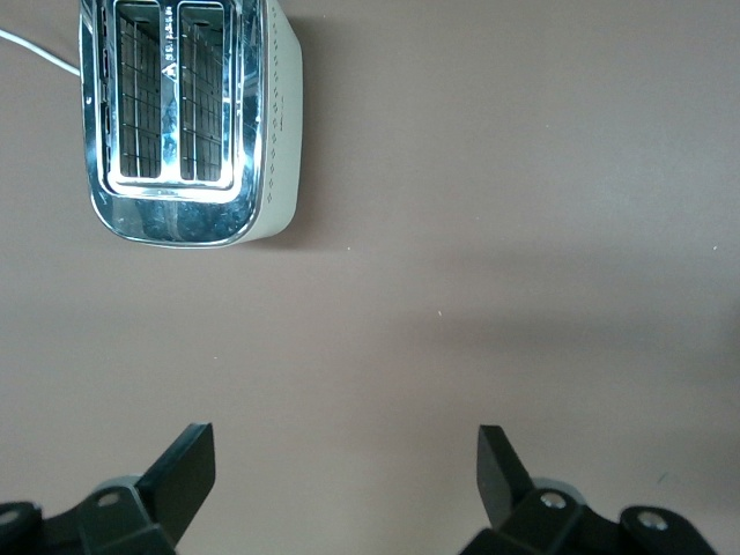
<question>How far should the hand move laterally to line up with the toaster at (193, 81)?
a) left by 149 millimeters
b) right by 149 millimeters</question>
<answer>a</answer>
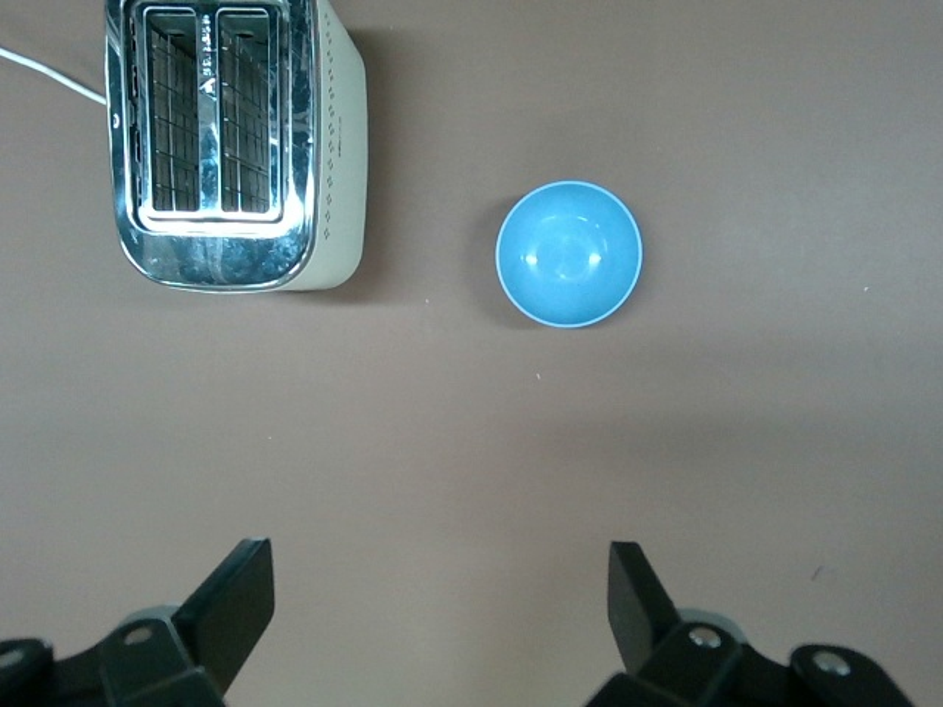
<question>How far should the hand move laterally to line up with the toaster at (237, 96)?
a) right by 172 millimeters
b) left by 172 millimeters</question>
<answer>b</answer>
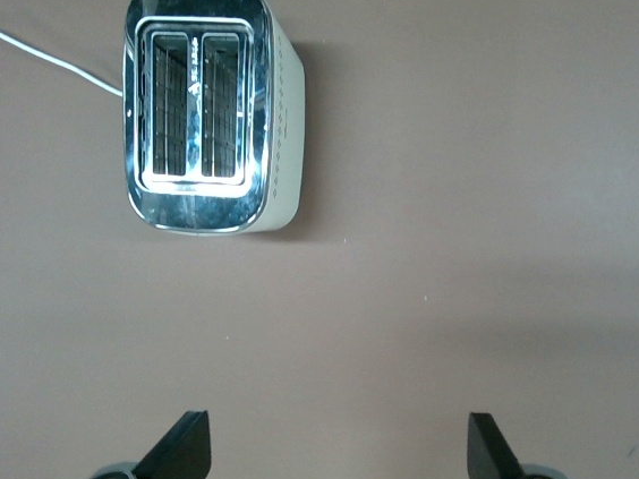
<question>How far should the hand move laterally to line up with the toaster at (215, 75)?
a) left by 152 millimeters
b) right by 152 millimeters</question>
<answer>a</answer>
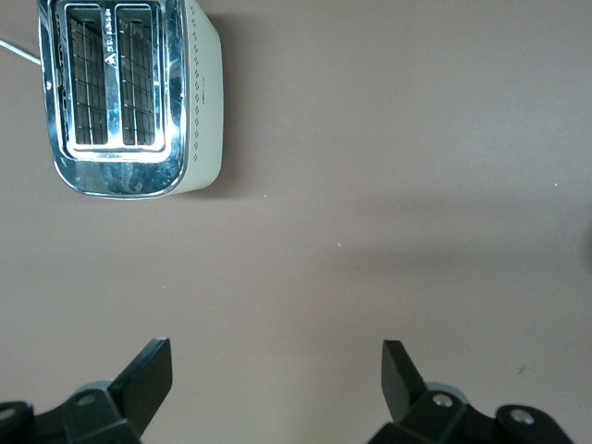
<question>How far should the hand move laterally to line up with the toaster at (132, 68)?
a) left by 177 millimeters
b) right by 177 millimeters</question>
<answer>a</answer>
